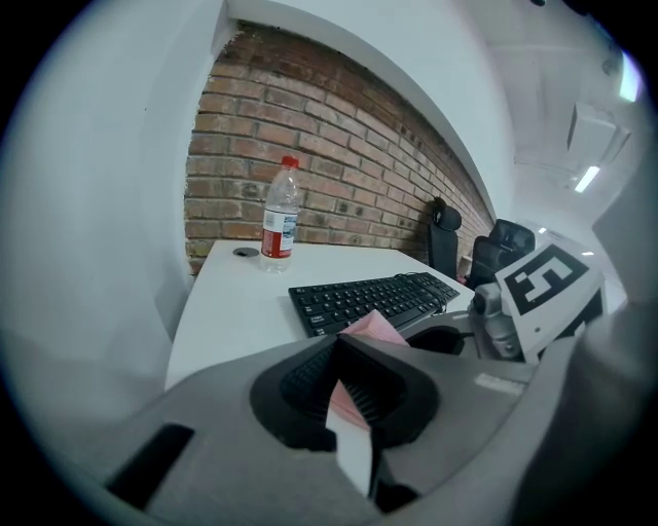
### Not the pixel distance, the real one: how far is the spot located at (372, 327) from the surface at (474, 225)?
The 3D distance between the spot located at (372, 327) and the surface at (474, 225) comes to 2157 mm.

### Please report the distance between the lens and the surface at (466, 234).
The photo places the surface at (466, 234) at a depth of 1368 mm.

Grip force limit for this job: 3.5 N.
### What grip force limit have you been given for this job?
My grip force limit for this job is 3.5 N.

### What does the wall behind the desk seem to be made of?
Reddish-brown bricks

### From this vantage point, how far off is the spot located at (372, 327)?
Looking through the camera, the spot located at (372, 327) is about 125 mm away.

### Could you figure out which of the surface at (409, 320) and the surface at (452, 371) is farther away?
Between the surface at (409, 320) and the surface at (452, 371), the more distant from the lens is the surface at (409, 320).

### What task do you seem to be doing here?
I seem to be handling a soft-looking pink item at a desk, though the exact goal isn't clear.

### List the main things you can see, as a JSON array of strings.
["bottle", "keyboard", "desk", "pink item", "office chairs", "brick wall", "black and white marker", "ceiling lights"]

